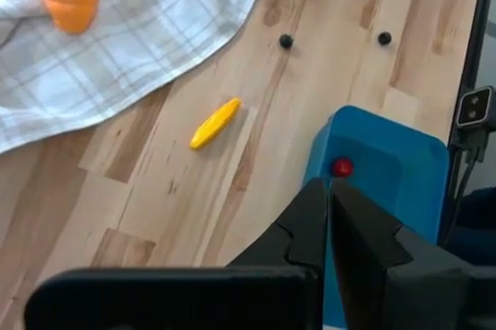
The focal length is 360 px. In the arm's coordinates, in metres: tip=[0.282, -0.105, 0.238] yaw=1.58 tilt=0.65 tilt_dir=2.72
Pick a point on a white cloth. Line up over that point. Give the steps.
White cloth: at (39, 82)
Going straight down, the gripper lands at: (234, 212)
Error right in the picture: about -0.177 m
Error up in the picture: about 0.112 m
Picture right, in the arm's axes = (cos(yaw), sin(yaw)) = (cos(1.58), sin(1.58)) = (-0.009, 1.000)
Picture up, in the arm's axes = (-sin(yaw), cos(yaw)) = (-1.000, -0.009)
Move = error right * picture right + error up * picture up = -0.177 * (-0.009, 1.000) + 0.112 * (-1.000, -0.009) = (-0.110, -0.178) m
Goal = tip + move = (0.282, -0.105) + (-0.110, -0.178) = (0.172, -0.283) m
Length of the move = sqrt((-0.110)^2 + (-0.178)^2) = 0.209 m
Lined up already (within 0.02 m)? 0.209 >= 0.02, so no
